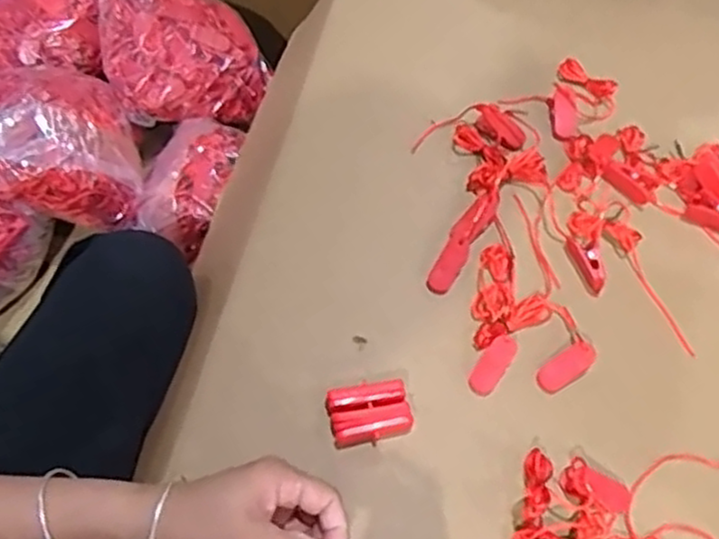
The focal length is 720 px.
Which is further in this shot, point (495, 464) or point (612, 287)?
point (612, 287)

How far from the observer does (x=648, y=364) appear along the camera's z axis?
0.595 meters

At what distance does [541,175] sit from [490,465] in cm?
26.7

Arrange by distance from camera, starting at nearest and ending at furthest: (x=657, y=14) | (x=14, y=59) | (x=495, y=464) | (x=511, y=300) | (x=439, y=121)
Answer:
1. (x=495, y=464)
2. (x=511, y=300)
3. (x=439, y=121)
4. (x=657, y=14)
5. (x=14, y=59)

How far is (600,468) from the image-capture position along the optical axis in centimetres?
55.6

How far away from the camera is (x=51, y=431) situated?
0.568 m

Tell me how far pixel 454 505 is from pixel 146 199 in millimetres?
472

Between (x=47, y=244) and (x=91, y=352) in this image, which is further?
(x=47, y=244)

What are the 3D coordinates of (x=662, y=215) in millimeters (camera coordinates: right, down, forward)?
(268, -48, 651)

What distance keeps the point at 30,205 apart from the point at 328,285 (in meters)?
0.348

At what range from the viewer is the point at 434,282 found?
2.023ft

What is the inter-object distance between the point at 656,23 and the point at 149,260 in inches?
22.13

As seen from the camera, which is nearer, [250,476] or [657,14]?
[250,476]

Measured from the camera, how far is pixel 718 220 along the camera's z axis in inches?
25.19

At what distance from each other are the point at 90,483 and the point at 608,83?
574 millimetres

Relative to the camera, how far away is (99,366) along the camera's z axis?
602 mm

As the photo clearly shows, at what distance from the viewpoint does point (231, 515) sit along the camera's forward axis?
41.8cm

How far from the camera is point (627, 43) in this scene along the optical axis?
739mm

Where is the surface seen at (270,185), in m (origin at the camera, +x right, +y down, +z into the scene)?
(-0.082, -0.078, 0.668)

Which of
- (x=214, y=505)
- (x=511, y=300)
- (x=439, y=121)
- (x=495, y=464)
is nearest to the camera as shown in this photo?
(x=214, y=505)

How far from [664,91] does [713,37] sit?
96mm

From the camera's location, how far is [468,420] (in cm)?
57.0

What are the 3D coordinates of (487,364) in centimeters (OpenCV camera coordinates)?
(10.2, 7.6, 58.2)
